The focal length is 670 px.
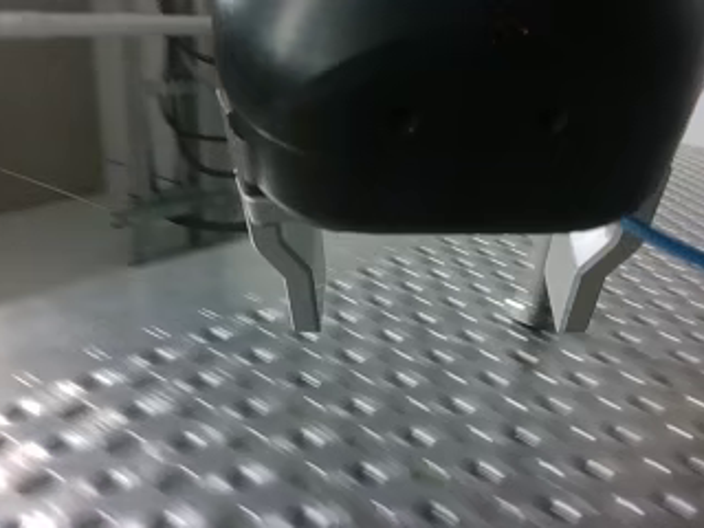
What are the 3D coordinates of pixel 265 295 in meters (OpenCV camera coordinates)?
(-0.032, 0.012, 0.245)

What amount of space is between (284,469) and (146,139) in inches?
72.54

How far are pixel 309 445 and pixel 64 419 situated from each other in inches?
2.40

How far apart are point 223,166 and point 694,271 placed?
1.86 m

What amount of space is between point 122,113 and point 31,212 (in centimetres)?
45.6

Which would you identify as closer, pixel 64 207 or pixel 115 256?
pixel 115 256

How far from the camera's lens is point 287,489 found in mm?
149

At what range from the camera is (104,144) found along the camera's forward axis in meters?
2.53

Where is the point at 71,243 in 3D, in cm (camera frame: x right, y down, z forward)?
(-85.0, -6.2, 209.4)

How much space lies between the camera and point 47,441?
0.16 meters

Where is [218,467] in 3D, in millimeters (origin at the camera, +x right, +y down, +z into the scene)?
(-31, 47, 156)

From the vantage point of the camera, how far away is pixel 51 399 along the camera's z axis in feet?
0.58

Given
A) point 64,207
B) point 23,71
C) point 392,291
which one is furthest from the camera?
point 64,207

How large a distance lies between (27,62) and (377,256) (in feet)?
7.63

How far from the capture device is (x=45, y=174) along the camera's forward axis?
2.40 meters

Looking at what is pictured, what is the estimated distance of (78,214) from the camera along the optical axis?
2.35 m

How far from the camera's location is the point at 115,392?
0.18m

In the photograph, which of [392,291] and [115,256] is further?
[115,256]

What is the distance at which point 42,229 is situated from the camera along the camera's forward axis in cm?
219.2

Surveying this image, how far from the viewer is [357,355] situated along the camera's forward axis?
0.21m

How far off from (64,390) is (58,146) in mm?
2461

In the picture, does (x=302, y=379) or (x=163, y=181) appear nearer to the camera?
(x=302, y=379)

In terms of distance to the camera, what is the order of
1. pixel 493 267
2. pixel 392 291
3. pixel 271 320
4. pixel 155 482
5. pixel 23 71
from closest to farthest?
1. pixel 155 482
2. pixel 271 320
3. pixel 392 291
4. pixel 493 267
5. pixel 23 71
